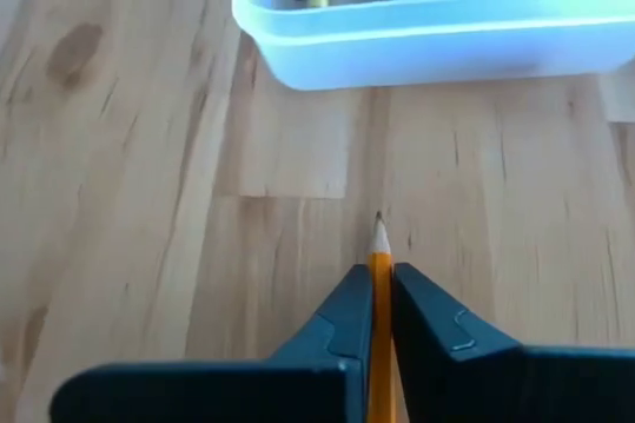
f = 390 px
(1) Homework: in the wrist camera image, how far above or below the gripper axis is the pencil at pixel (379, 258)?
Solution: up: 0.9 cm
